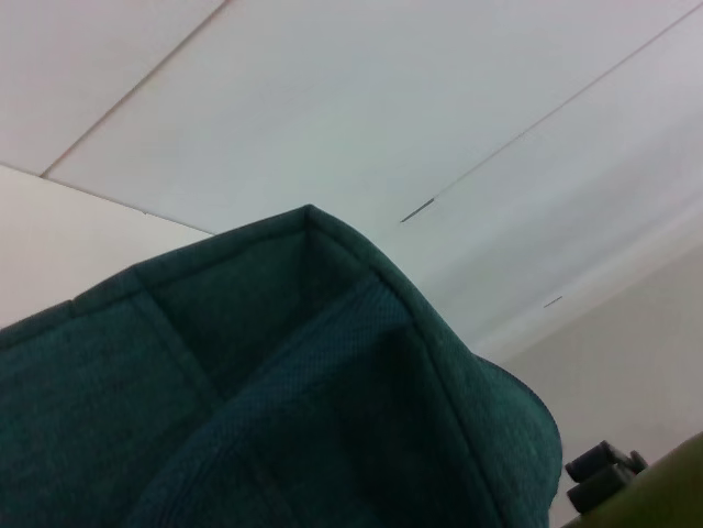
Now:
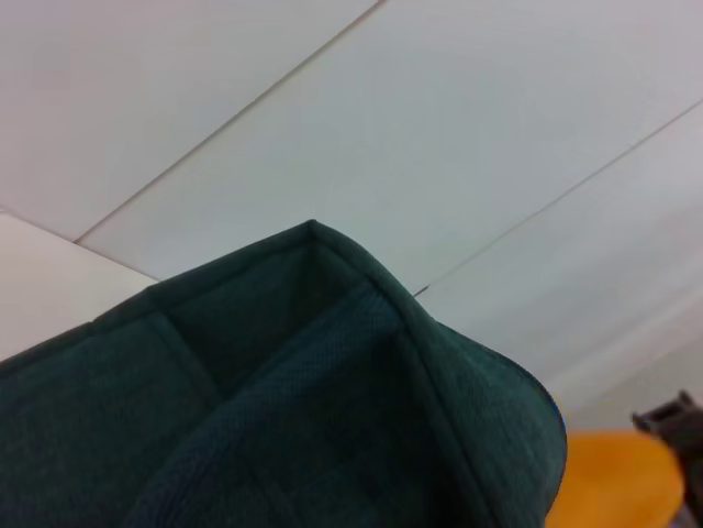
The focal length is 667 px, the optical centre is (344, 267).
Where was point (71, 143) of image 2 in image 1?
[15, 72]
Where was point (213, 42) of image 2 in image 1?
out of view
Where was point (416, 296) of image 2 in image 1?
[422, 209]
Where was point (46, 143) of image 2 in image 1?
out of view
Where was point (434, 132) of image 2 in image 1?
[429, 33]
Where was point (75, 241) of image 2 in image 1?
[41, 175]
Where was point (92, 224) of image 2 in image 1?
[56, 157]
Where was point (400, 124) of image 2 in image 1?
[389, 27]
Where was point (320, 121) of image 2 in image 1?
[295, 29]
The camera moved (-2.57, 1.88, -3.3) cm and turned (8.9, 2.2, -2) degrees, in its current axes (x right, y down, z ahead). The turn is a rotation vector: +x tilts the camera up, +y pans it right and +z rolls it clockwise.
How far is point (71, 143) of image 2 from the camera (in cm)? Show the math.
In image 1: (15, 72)
Lens distortion: small
With the camera's turn undone = (15, 72) rotated by (-8.9, -2.2, 2) degrees = (0, 166)
Shift in x = 0 - 71 = -71 px
Pixels from centre = 0 - 344 = -344 px
Depth = (focal length × move right - pixels from centre × move ahead) / shift = (667 × (-2.57) - (-344) × (-3.3)) / (-71) = (-1714.19 - 1135.2) / (-71) = -2849.39 / (-71) = 40.1 cm
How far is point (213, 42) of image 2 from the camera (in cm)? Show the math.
In image 1: out of view, so can't triangulate
Depth ≈ 37.9 cm
